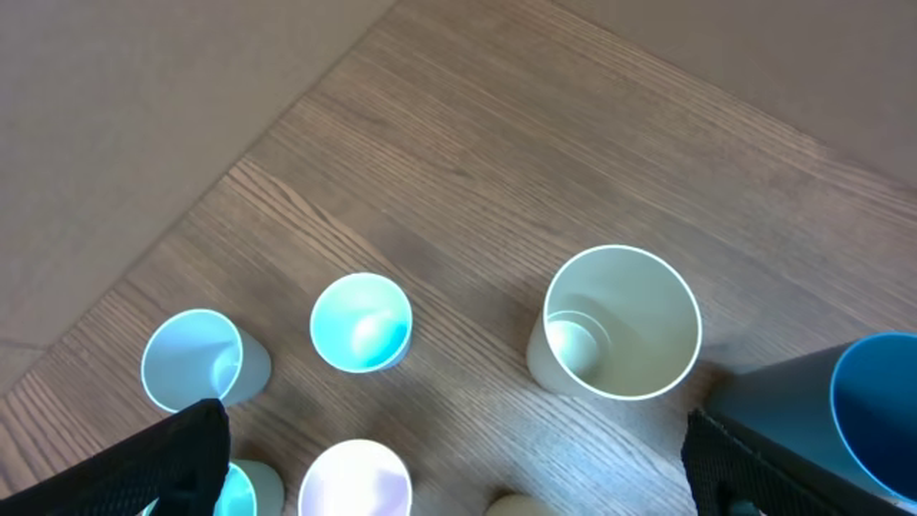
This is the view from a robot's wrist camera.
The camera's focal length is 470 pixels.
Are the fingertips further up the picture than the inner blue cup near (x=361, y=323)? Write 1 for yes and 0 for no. 0.
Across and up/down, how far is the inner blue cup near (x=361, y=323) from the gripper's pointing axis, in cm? You'd move 9.0cm left and 16.7cm down.
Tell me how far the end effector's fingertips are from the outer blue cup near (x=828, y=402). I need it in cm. It measures 26.8cm.
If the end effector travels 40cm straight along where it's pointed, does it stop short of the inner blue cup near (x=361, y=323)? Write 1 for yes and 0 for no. 0
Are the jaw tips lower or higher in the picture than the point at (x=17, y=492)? The jaw tips are higher in the picture.
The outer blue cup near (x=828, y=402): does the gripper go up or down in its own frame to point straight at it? Go down.
